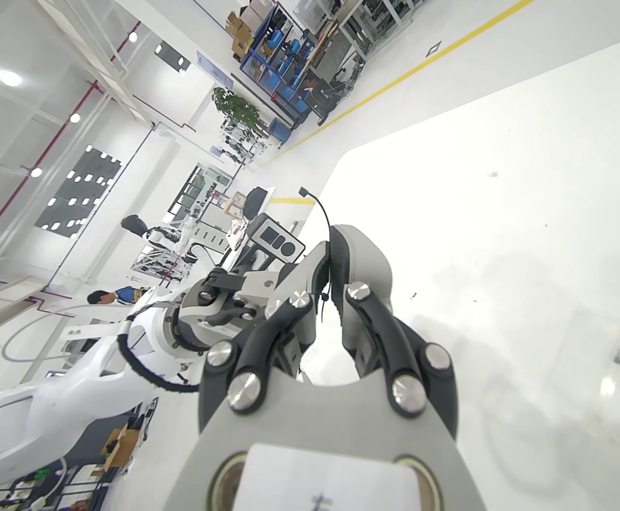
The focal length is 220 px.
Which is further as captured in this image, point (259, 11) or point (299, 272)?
point (259, 11)

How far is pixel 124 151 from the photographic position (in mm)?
5235

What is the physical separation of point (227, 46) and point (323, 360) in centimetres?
522.1

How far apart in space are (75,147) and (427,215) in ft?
24.864

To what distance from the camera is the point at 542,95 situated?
0.309m

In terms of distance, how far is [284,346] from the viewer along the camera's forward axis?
0.077 metres

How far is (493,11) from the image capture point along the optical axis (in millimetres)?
1636

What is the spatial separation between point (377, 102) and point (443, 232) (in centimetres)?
263.3

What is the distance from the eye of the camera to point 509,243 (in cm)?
25.5

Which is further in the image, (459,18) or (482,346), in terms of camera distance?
(459,18)

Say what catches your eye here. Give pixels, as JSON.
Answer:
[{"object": "black zip tie", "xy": [328, 220]}]

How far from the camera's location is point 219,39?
370.0cm

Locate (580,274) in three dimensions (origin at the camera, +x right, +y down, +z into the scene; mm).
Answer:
(234, 33, 201)

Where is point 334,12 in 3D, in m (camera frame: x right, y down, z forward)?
(0.091, -3.458, 3.298)

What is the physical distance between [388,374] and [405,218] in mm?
365

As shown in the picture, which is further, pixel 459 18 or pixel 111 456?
pixel 111 456

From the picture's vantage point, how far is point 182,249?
242.7 cm

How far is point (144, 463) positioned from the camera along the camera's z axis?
2485 mm
